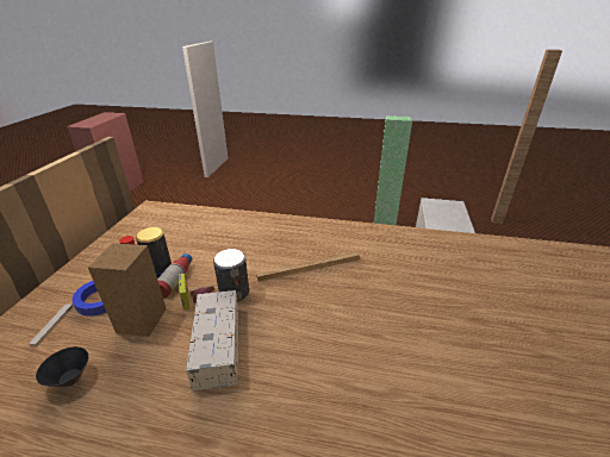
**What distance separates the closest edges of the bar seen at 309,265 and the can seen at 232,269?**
32 millimetres.

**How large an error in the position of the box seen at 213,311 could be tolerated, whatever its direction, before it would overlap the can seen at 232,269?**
23 millimetres.

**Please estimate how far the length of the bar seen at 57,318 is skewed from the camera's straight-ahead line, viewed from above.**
6 degrees.

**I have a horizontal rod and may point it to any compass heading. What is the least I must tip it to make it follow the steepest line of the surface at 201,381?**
90 degrees.

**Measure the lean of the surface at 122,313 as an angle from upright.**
0 degrees.

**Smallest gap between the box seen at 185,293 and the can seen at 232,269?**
71 millimetres.

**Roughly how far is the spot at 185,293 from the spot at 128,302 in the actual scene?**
126 millimetres.

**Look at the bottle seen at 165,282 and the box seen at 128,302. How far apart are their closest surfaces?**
32 millimetres.

